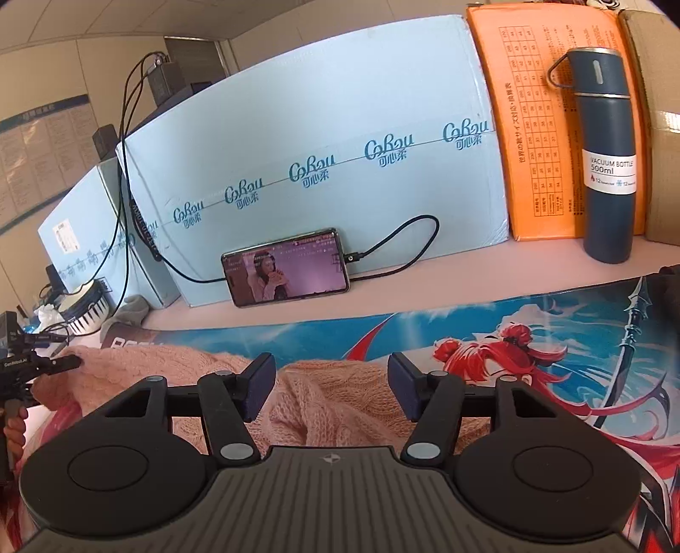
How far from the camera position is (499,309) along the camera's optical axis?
0.828ft

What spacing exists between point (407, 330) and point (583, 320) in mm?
159

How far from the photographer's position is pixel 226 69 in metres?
3.355

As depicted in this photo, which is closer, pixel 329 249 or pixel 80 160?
pixel 329 249

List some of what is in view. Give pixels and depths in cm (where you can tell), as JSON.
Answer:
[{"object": "cable", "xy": [394, 230]}, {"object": "orange box", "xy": [531, 119], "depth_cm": 25.9}, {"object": "phone", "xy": [289, 267], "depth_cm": 37.3}, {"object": "mat stand blue boxes", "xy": [323, 141], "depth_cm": 31.6}, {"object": "bottle", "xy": [606, 158]}]

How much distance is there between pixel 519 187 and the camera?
30.5 cm

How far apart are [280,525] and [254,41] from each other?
4.637 m

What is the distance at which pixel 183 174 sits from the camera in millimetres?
353

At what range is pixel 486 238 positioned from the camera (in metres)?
0.346

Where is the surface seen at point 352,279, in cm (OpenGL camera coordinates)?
(2.8, 0.5, -38.1)

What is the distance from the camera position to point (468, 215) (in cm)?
33.4

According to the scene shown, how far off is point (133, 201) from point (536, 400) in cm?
55.4

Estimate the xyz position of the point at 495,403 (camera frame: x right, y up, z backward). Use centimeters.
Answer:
(4.6, -3.3, -7.5)

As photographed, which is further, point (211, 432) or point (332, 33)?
point (332, 33)

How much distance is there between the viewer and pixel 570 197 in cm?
28.1

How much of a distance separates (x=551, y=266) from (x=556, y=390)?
0.170 metres

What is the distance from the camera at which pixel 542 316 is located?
8.84 inches

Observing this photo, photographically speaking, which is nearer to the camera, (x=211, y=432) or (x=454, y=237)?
(x=211, y=432)
